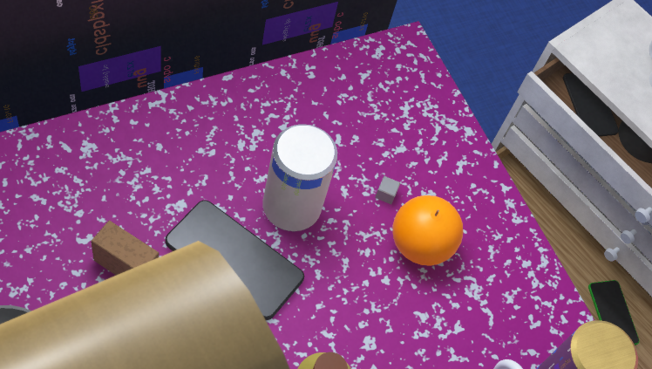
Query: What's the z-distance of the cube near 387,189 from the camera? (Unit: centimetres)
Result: Approximately 107.2 centimetres.
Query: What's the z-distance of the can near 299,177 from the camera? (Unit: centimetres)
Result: Approximately 94.8 centimetres.
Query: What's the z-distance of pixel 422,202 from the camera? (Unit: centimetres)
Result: Approximately 101.7 centimetres.
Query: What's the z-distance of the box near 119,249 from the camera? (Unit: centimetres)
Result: Approximately 95.7 centimetres.
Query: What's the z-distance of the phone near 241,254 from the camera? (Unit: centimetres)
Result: Approximately 101.9 centimetres.
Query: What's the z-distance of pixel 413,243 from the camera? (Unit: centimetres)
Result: Approximately 100.6 centimetres.
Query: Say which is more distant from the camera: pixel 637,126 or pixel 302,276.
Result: Pixel 637,126.
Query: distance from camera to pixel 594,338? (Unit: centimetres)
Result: Approximately 90.5 centimetres.
